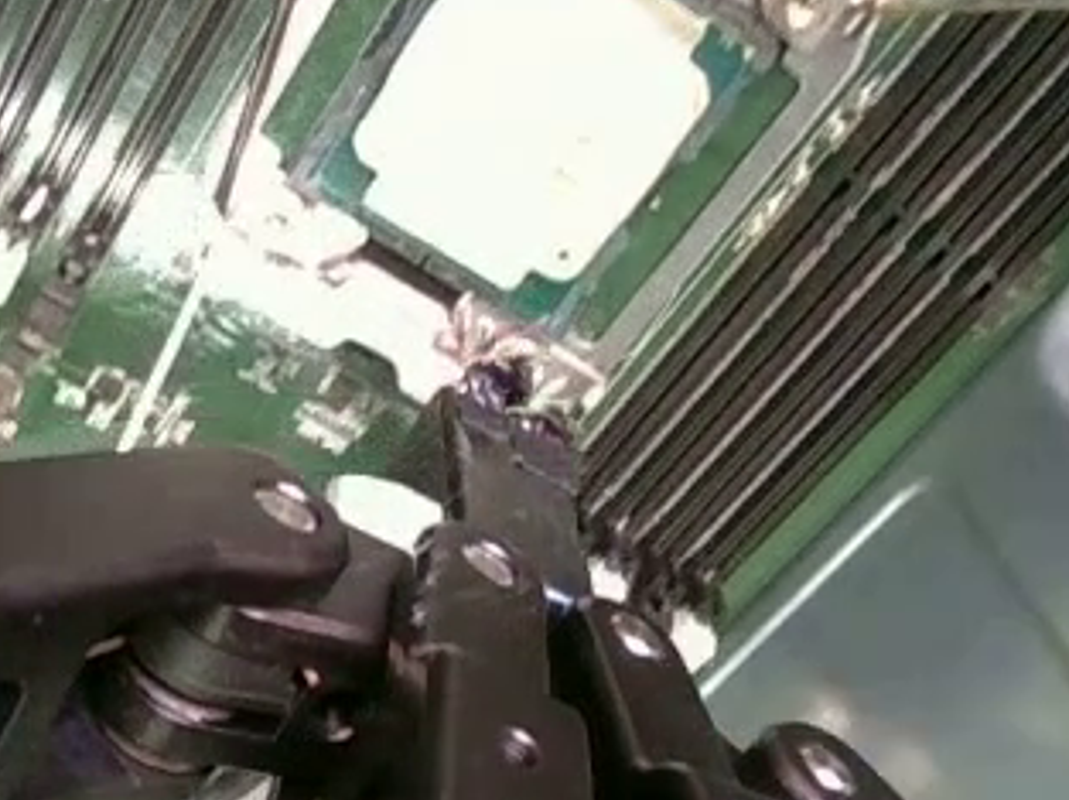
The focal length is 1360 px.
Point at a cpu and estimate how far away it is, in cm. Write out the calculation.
Pixel: (541, 63)
Endpoints: (415, 33), (647, 191)
Size in the image = sqrt((647 - 415)**2 + (191 - 33)**2) = 281 px
True size ~ 4.2 cm
Depth = focal length * true size / size in the image = 1360 * 4.2 / 281 = 20.3 cm
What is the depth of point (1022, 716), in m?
0.19
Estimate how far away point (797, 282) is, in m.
0.22
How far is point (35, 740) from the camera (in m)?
0.10
